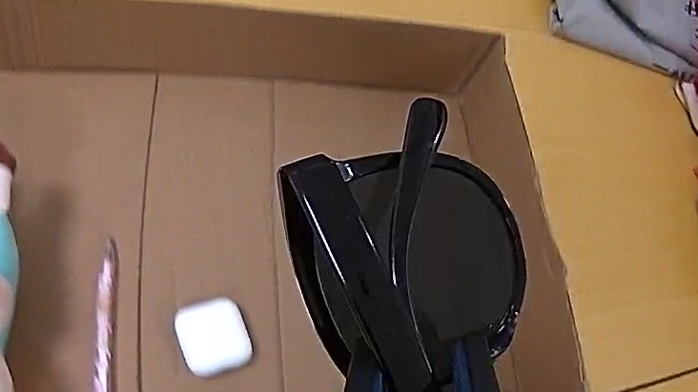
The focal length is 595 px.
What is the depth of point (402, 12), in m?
0.565
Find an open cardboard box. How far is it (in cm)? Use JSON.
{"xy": [233, 41], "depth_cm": 41.4}
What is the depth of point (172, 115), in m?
0.415
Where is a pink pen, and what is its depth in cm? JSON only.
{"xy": [104, 365], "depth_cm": 31.4}
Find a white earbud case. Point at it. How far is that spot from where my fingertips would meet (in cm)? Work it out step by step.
Where the fingertips would meet: pixel (414, 355), depth ≈ 13.1 cm
White earbud case: pixel (213, 335), depth ≈ 33.8 cm
Ahead = object depth - fingertip depth = 33.8 - 13.1 = 20.7 cm
Right of the fingertips ≈ -12.2 cm
Down from the fingertips ≈ 4.7 cm
Total distance = √(ahead² + right² + down²) = √(20.7² + (-12.2)² + 4.7²) = 24.5 cm
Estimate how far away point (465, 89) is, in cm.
50.7
